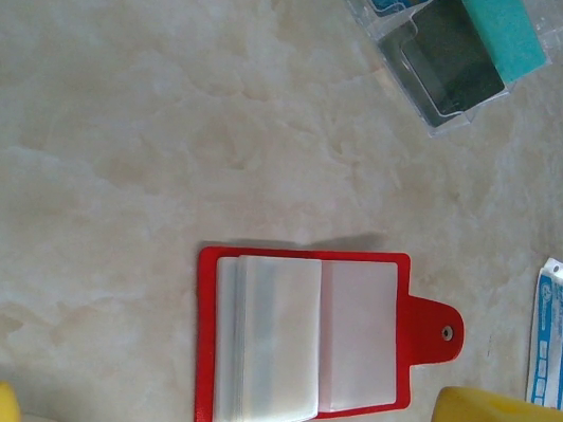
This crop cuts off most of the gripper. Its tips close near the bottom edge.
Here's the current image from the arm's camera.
The teal-and-black card at (462, 50) within 80 centimetres of the fingers' ends? (Y/N)
Answer:
Y
Depth of the card holder at (303, 347) from the viewer?
Answer:
It's roughly 25 centimetres from the lens.
Lateral offset, tool tip to the card holder at (303, 347)?
Answer:
Probably 5 centimetres to the right.
